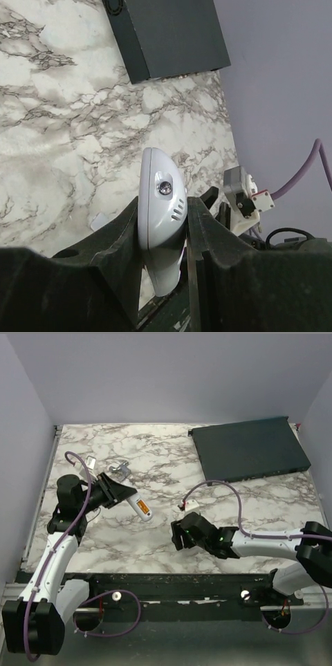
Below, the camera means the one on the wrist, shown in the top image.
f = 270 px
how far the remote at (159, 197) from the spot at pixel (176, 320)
I get 461 mm.
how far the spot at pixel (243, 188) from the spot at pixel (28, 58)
I get 295 mm.
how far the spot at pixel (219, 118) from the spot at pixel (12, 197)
I get 607 mm.
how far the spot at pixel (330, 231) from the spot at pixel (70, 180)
I get 770 mm.
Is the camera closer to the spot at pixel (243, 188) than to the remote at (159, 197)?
no
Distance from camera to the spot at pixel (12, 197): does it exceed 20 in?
no
